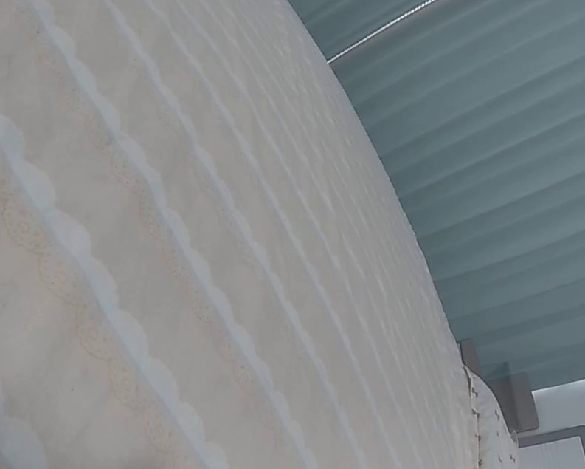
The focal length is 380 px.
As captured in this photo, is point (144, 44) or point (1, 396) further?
point (144, 44)

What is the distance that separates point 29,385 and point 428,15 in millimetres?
1636

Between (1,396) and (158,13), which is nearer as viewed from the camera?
(1,396)

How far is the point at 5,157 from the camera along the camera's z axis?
13.8 centimetres

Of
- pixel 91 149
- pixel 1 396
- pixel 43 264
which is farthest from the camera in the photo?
pixel 91 149

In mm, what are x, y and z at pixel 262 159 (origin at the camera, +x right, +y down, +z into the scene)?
(-28, -75, 389)

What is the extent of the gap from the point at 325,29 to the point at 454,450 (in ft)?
4.714

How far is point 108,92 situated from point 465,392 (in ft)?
4.501

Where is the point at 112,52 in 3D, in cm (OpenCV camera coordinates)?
(-11.7, -13.3, 24.2)

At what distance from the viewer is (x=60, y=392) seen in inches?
4.74

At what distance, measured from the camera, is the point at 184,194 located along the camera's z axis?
0.249 m

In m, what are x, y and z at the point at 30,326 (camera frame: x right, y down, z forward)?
(-0.099, 0.034, 0.120)

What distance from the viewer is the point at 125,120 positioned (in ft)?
0.737

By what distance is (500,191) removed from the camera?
1.513 m

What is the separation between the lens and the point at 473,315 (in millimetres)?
1714

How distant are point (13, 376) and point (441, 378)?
970mm

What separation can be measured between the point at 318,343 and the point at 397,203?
93.1 centimetres

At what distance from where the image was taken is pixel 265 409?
23.9 cm

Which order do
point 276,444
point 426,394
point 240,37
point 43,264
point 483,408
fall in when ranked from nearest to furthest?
1. point 43,264
2. point 276,444
3. point 240,37
4. point 426,394
5. point 483,408

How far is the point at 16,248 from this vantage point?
12.8 centimetres

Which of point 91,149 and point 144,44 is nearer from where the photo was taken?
point 91,149

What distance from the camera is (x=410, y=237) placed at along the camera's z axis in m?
1.183

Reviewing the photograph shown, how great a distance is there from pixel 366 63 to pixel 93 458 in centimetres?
159.1
